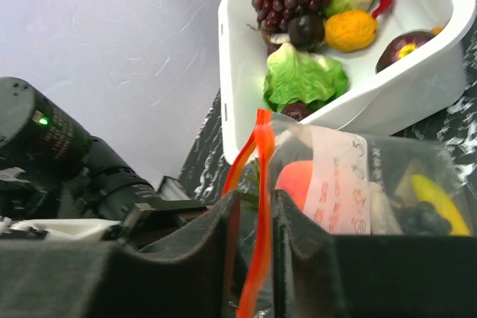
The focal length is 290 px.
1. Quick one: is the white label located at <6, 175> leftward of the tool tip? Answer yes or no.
yes
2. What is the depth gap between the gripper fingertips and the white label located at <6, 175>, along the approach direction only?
Roughly 23 millimetres ahead of the tips.
